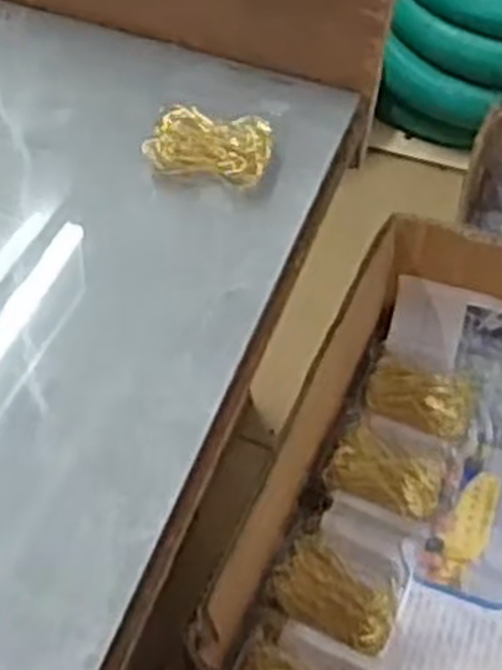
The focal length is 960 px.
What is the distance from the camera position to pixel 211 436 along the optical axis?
486mm

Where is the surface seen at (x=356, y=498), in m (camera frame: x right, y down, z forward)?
(0.069, 0.104, 0.675)

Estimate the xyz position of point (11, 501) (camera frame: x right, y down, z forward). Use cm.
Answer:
(-11.0, 7.3, 45.7)

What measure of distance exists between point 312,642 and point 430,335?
0.241m

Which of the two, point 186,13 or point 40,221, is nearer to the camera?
point 40,221

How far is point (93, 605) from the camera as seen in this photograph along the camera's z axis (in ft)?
1.398

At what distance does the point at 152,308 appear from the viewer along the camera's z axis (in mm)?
519

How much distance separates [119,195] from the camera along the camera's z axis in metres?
0.570

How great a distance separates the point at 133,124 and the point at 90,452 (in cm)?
23.1

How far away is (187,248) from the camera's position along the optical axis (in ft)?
1.795

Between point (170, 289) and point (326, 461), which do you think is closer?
point (170, 289)

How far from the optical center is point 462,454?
690mm

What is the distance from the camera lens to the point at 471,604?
631 millimetres

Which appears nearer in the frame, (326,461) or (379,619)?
(379,619)

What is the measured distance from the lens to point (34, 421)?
0.479m

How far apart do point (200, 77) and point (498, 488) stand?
0.343m

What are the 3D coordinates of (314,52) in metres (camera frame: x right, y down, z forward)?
(0.043, -0.189, 0.626)

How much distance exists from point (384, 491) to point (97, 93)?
322 mm

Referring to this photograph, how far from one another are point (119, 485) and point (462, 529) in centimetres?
28.7

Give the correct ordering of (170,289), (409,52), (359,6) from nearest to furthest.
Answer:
(170,289) < (359,6) < (409,52)

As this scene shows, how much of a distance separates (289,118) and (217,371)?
192 mm

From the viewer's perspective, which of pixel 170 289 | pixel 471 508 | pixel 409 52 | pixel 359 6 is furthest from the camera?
pixel 409 52

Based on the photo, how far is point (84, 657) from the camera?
1.356 ft
